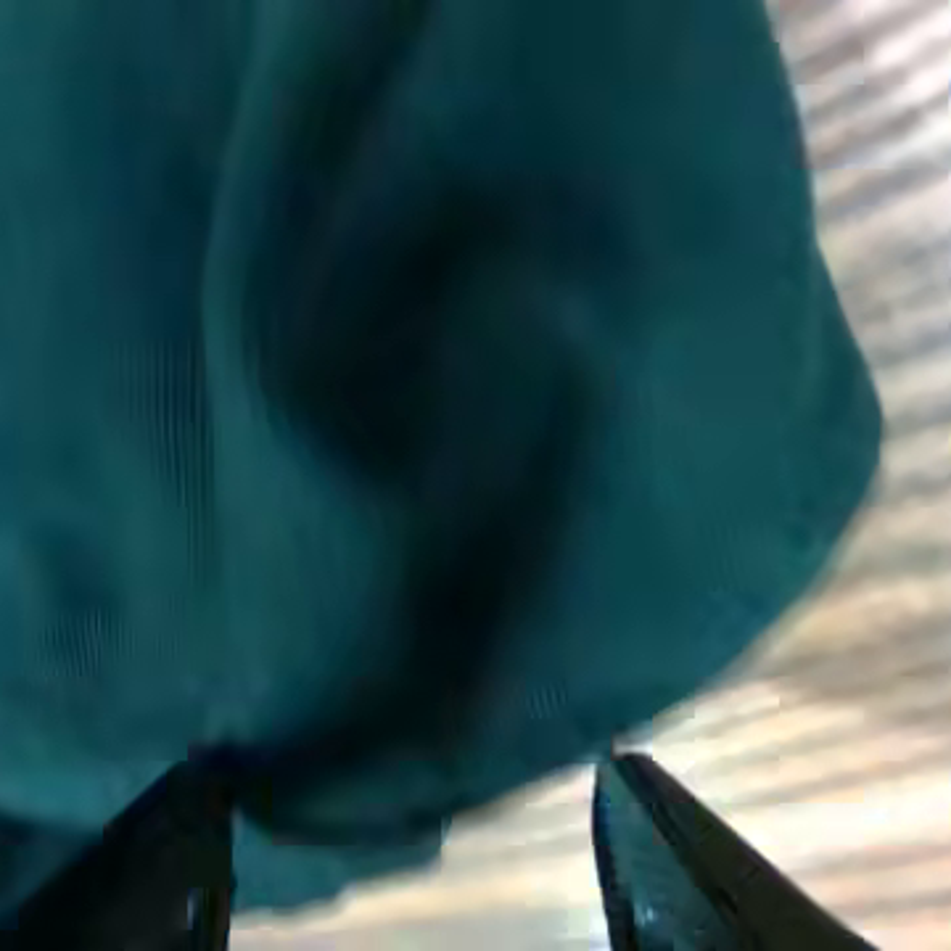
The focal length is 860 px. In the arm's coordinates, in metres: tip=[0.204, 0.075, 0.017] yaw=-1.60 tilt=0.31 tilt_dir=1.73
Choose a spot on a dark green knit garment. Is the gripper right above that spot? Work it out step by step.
Dark green knit garment: at (233, 384)
Spot straight below the gripper: (471, 686)
Gap right in the picture ≈ -0.030 m
Gap up in the picture ≈ 0.037 m
Picture right, in the arm's axes = (cos(yaw), sin(yaw)) = (cos(-1.60), sin(-1.60)) = (-0.029, -1.000)
Picture up, in the arm's axes = (-sin(yaw), cos(yaw)) = (1.000, -0.029)
Move = gap right * picture right + gap up * picture up = -0.030 * (-0.029, -1.000) + 0.037 * (1.000, -0.029) = (0.038, 0.029) m
Goal = tip + move = (0.204, 0.075) + (0.038, 0.029) = (0.242, 0.104) m
Length of the move = sqrt(0.038^2 + 0.029^2) = 0.048 m
Lined up (within 0.02 m)? 0.048 >= 0.02, so no
